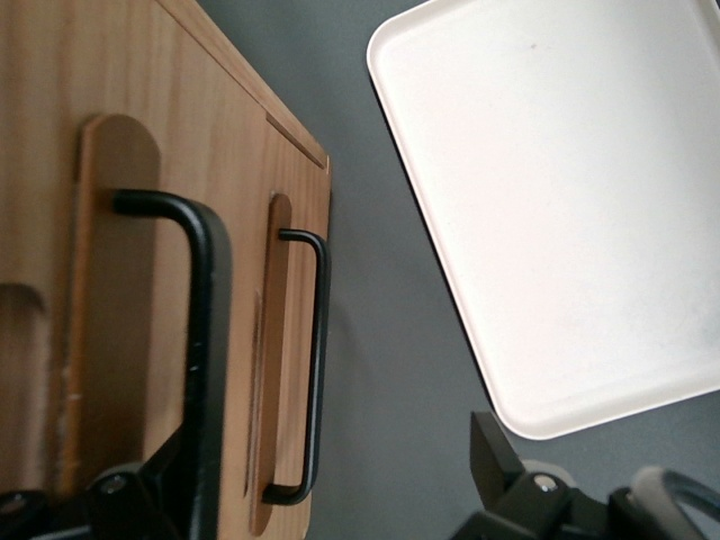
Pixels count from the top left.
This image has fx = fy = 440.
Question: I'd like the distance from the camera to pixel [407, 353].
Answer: It's roughly 0.391 metres from the lens.

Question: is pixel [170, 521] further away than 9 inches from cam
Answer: no

